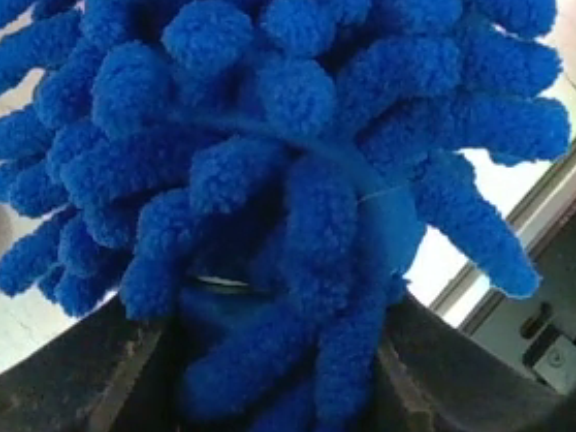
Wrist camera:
Q: How far back from the lens is the spot at pixel [85, 71]? (Unit: mm)
A: It's 106 mm away.
Q: Work out how far the spot at pixel [110, 199] is from the camera's viewpoint. (Unit: mm)
A: Close to 104 mm.
Q: From the spot at pixel [85, 71], how far is the spot at pixel [393, 323]? (Unit: mm)
A: Just about 52 mm.
Q: Are the camera and the spot at pixel [246, 38] separated by more than 60 mm?
A: yes
Q: i need the depth for the spot at pixel [203, 348]
(Unit: mm)
A: The spot at pixel [203, 348] sits about 107 mm away.
Q: What is the true 3D distance from the spot at pixel [203, 348] to the spot at pixel [195, 174]? (Unit: mm)
A: Approximately 23 mm.
Q: distance from camera to the spot at pixel [195, 174]? (Unit: mm)
A: I'd say 100 mm.
